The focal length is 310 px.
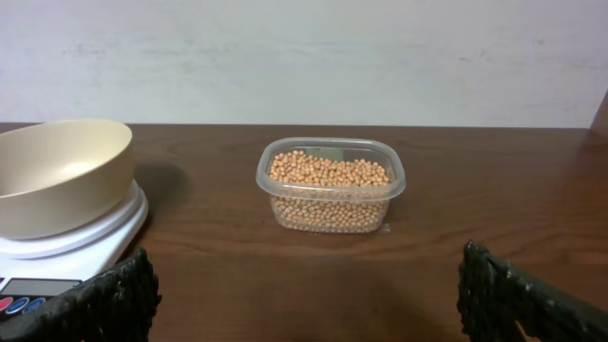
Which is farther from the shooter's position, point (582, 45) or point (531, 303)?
point (582, 45)

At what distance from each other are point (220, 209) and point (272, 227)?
3.01 inches

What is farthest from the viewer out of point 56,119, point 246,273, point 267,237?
point 56,119

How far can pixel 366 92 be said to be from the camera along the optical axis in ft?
1.946

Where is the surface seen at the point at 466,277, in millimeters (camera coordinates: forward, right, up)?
(86, 47, -30)

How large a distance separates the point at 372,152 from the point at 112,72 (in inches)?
20.01

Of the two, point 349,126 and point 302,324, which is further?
point 349,126

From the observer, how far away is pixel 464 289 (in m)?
0.088

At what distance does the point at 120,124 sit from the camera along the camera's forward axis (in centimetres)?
36.6

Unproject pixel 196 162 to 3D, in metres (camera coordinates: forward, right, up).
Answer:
(0.496, -0.169, 0.011)

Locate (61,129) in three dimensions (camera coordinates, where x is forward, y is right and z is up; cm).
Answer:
(37.1, -29.1, 4.8)

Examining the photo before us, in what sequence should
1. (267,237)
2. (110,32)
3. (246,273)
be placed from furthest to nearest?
(110,32)
(267,237)
(246,273)

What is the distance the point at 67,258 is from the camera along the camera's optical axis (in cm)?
29.5

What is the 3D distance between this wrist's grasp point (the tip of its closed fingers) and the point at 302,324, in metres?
0.190

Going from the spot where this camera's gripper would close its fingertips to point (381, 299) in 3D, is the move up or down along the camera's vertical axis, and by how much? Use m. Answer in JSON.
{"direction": "down", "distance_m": 0.083}

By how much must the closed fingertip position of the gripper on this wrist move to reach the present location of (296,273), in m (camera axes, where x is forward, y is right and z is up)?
(0.210, -0.004, -0.068)

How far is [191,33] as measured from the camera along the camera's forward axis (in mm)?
537

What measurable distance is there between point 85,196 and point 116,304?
0.812 ft

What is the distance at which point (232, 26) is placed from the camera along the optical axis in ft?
1.738

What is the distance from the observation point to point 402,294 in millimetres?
281

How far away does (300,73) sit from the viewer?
573 mm

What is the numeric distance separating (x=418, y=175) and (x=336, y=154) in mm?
146

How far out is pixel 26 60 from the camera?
56.7 centimetres

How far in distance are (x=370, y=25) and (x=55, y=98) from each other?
62.0 cm

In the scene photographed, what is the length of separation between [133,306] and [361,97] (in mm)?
567

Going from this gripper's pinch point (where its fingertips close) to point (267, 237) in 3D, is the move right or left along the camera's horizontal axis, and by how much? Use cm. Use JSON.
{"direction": "left", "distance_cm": 3.8}

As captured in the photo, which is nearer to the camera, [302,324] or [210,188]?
[302,324]
